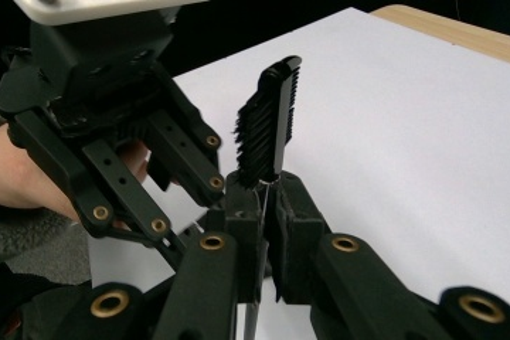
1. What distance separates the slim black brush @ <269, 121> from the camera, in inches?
~3.2 inches.
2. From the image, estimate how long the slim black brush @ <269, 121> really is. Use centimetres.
~3.3 centimetres.
